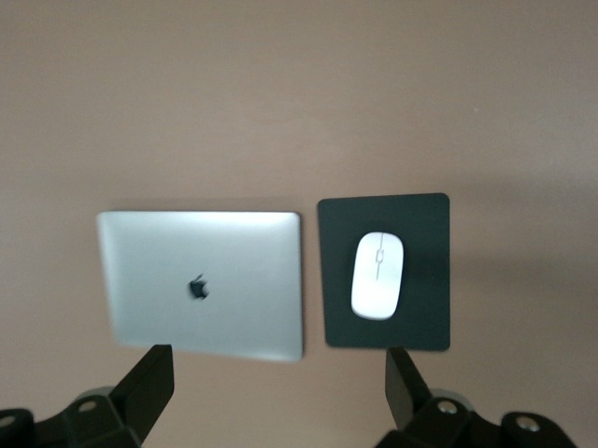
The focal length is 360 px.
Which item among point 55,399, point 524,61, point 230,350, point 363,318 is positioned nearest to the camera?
point 524,61

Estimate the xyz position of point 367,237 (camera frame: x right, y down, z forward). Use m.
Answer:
(0.083, 0.012, 0.457)

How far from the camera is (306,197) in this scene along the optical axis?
0.47 m

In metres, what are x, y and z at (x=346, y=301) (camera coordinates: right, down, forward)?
(0.059, 0.098, 0.486)

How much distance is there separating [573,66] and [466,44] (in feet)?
0.37

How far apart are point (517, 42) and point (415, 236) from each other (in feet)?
0.79

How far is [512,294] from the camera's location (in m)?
0.44

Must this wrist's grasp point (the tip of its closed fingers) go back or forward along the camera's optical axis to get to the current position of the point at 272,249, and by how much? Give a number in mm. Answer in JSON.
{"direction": "forward", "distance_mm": 321}

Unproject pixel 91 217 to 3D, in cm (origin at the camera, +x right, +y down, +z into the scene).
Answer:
(-31.8, -1.5, 54.3)

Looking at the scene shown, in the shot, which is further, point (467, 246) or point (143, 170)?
point (143, 170)

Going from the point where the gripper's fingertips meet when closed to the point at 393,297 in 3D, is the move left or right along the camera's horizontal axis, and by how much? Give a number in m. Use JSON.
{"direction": "right", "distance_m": 0.127}

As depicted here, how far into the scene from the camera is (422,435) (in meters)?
0.09

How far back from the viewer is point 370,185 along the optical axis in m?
0.45

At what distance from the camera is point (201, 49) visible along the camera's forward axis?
46.5 centimetres

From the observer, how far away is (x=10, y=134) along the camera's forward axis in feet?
1.79

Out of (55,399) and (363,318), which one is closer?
(363,318)

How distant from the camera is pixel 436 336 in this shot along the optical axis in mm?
469

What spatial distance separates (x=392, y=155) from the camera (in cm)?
44.1

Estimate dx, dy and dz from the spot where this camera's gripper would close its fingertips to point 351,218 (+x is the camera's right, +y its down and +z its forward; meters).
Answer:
(0.074, -0.074, 0.300)

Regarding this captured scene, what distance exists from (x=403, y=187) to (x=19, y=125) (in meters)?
0.57

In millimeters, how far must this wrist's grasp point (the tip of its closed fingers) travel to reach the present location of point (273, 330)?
354

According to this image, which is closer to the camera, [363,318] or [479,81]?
[479,81]

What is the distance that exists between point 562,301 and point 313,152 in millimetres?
351

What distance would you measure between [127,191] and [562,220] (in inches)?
22.34

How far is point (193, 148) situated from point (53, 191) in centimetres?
24.5

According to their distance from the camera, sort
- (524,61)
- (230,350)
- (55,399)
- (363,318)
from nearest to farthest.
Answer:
(524,61), (363,318), (230,350), (55,399)

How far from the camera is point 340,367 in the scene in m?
0.50
